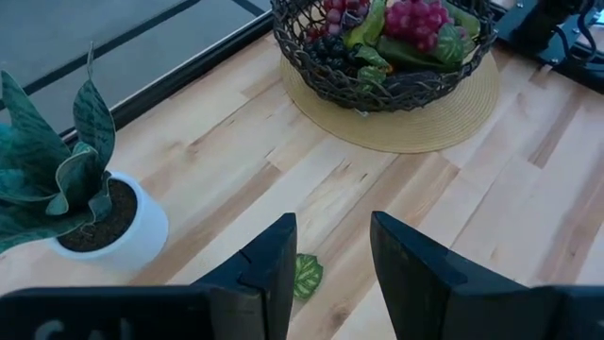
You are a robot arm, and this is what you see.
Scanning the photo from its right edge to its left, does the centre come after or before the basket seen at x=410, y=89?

After

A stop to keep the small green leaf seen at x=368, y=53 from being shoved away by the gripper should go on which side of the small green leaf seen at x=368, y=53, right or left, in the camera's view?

Right

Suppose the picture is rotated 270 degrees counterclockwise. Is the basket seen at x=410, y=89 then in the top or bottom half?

Bottom

